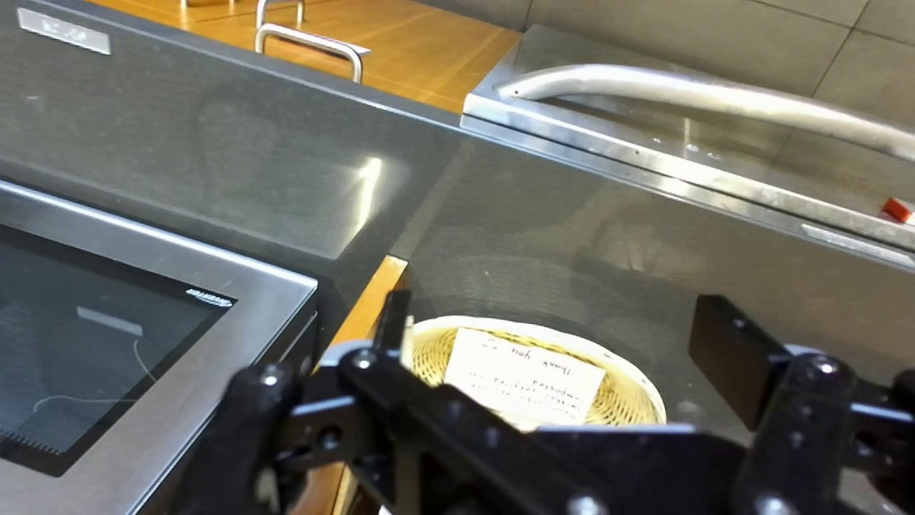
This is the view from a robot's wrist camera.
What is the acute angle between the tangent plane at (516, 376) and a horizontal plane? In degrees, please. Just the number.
2
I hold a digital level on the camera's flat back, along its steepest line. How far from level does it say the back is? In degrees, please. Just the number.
32
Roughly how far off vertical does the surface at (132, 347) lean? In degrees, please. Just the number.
4
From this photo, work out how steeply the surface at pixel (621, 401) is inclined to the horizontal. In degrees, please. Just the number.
36
